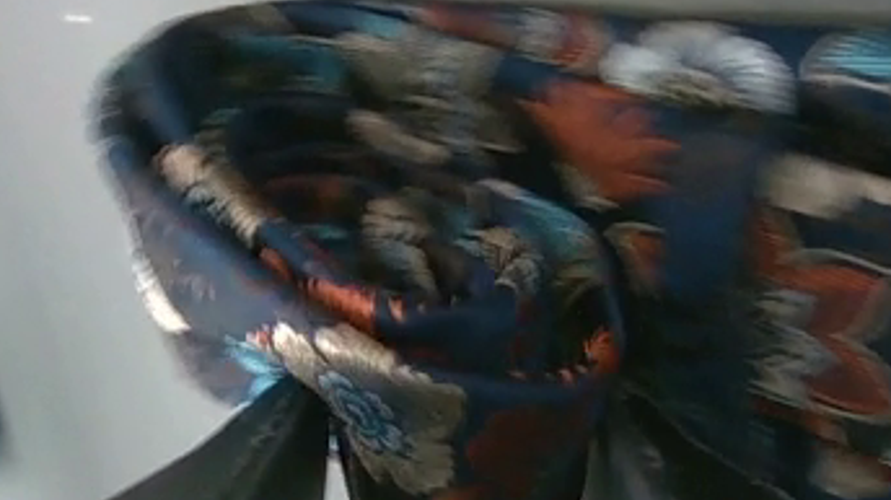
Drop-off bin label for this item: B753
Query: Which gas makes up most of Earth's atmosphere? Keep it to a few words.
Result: Nitrogen
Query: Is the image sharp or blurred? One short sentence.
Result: It's noticeably blurred, as if by motion.
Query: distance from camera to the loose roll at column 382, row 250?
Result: Depth: 122 millimetres.
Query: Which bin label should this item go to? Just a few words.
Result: Bin B753
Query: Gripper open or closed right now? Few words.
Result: Partly open, fingers apart
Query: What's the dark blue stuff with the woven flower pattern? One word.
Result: Fabric
